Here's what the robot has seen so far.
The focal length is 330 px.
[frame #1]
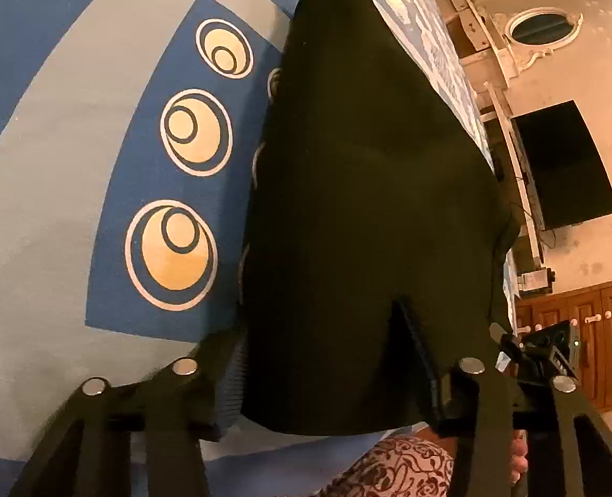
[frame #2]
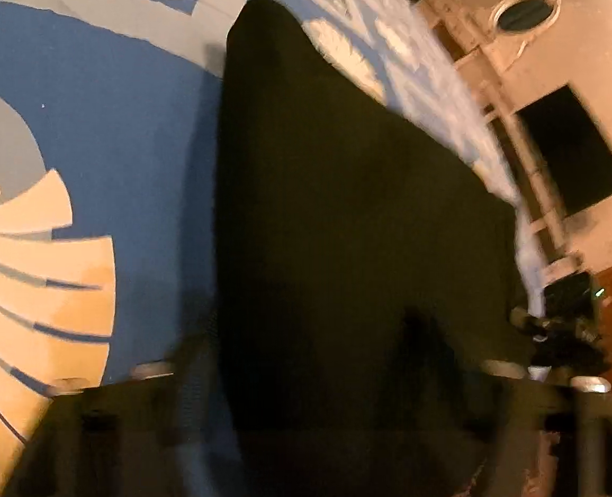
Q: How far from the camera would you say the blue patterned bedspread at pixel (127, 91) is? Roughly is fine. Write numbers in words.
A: twelve centimetres
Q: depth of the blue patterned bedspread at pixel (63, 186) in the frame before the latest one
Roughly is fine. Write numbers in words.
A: seven centimetres
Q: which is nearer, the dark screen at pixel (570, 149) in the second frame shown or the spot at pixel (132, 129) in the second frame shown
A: the spot at pixel (132, 129) in the second frame shown
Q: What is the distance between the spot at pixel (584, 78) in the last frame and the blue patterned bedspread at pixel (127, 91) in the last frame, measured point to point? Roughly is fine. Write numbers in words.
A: two hundred seventy-two centimetres
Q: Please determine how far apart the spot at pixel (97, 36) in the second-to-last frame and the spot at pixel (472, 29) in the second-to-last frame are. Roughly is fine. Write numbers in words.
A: two hundred seventy-one centimetres
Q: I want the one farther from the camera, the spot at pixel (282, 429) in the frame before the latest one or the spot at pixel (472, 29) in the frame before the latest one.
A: the spot at pixel (472, 29) in the frame before the latest one
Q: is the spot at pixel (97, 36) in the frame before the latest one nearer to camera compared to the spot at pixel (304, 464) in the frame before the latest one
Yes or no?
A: yes
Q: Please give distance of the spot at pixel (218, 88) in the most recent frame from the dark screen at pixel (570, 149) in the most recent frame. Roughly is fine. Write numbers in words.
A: two hundred twelve centimetres
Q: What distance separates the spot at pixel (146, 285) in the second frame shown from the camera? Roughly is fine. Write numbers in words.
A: ten centimetres
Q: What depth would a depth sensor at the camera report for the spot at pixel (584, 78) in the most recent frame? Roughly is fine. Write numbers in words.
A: one hundred forty-four centimetres
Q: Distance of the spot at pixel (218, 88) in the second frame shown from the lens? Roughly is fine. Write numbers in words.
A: sixteen centimetres
